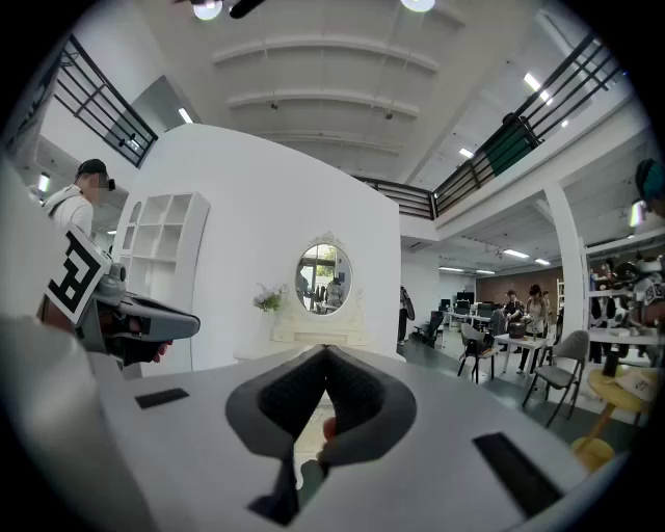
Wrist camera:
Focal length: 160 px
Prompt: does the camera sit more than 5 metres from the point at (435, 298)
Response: no

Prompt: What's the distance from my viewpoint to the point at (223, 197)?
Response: 1.04 metres

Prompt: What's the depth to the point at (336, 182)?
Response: 1.21 metres

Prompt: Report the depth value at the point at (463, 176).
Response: 1.97 metres

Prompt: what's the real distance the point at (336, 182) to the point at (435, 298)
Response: 4.01 metres

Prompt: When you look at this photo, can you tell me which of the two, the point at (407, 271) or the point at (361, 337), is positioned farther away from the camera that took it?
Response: the point at (407, 271)

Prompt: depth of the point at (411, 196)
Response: 2.87 metres

